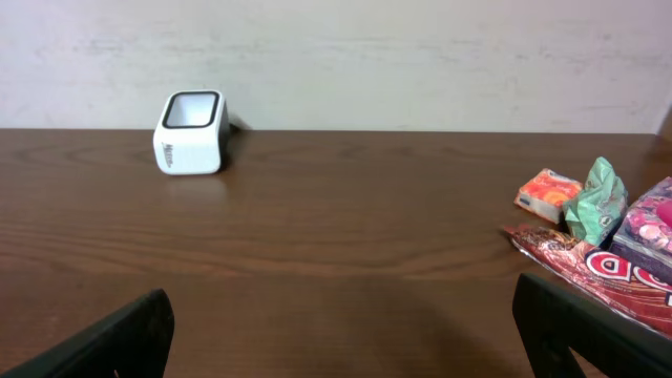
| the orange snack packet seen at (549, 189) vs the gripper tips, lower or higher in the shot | Higher |
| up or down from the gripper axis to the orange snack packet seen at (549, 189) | Down |
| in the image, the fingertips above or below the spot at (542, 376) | Above |
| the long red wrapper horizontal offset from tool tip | Right: 23.3cm |
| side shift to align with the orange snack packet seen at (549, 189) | Right: 25.1cm |
